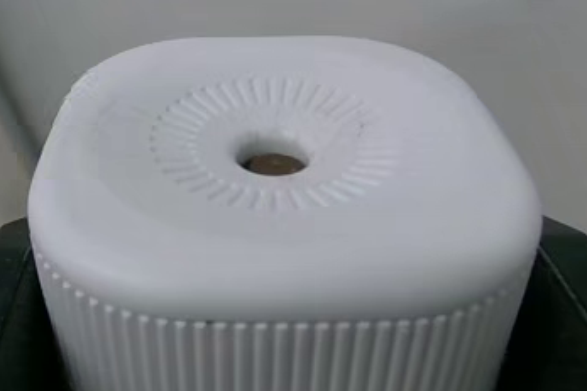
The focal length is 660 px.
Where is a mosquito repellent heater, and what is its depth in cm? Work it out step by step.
Location: (286, 229)
Edge pixels: (43, 285), (525, 285)
Size in pixels = 525 - 43 = 482 px
Actual size ≈ 4.9 cm
Depth = focal length · actual size / size in pixels = 660 · 4.9 / 482 = 6.7 cm
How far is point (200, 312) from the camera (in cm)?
6.0
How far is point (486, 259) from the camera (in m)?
0.062
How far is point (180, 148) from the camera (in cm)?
8.0
